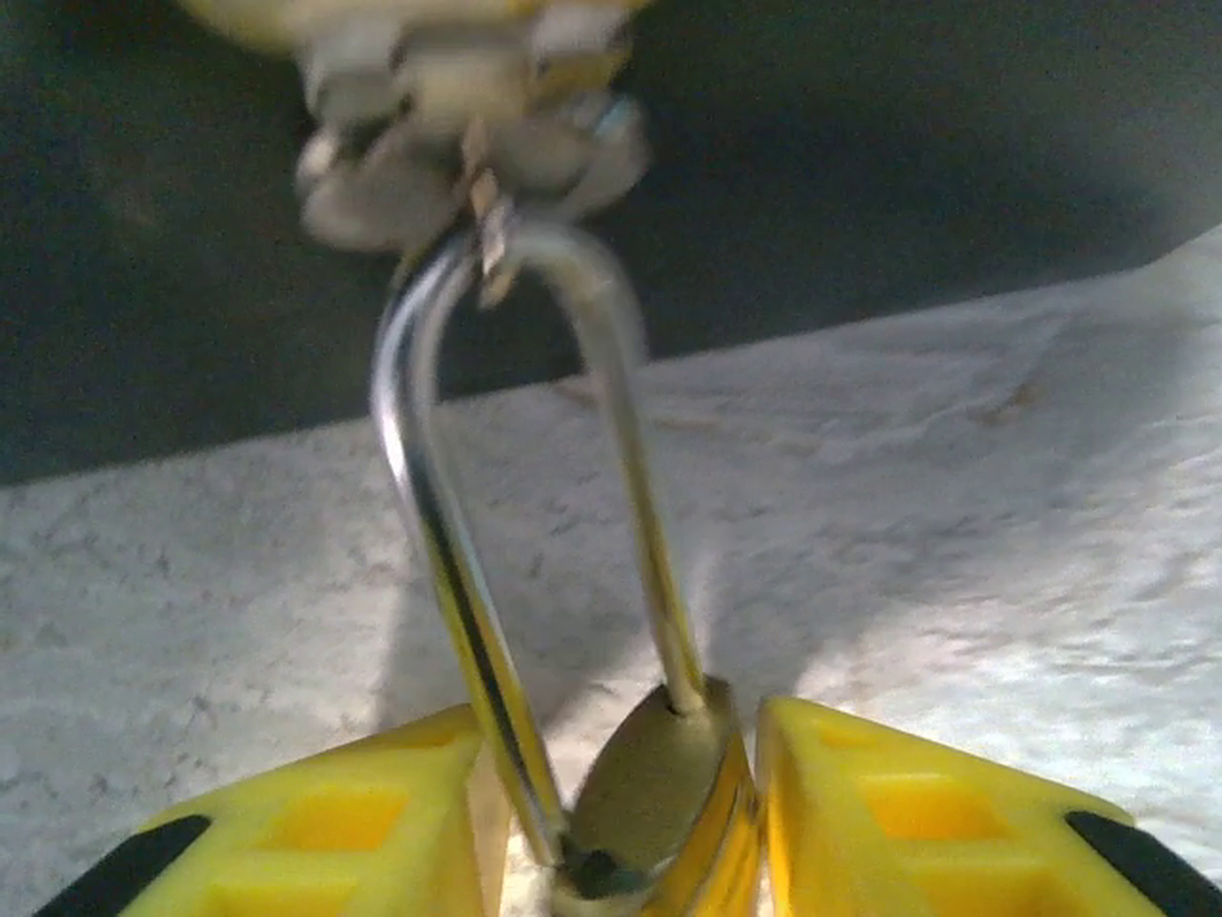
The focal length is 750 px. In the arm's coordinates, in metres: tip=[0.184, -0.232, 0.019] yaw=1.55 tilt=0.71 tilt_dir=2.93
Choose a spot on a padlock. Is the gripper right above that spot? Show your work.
Padlock: at (659, 793)
Spot straight below the gripper: (630, 741)
Gap right in the image: about 0.000 m
Gap up in the image: about -0.003 m
Image right, in the arm's axes = (cos(yaw), sin(yaw)) = (cos(1.55), sin(1.55)) = (0.021, 1.000)
Image up, in the arm's axes = (-sin(yaw), cos(yaw)) = (-1.000, 0.021)
Move = gap right * image right + gap up * image up = 0.000 * (0.021, 1.000) + (-0.003) * (-1.000, 0.021) = (0.003, 0.000) m
Target = tip + move = (0.184, -0.232) + (0.003, 0.000) = (0.187, -0.232) m
Distance to move = sqrt(0.003^2 + 0.000^2) = 0.003 m
Lined up (within 0.02 m)? 0.003 < 0.02, so yes
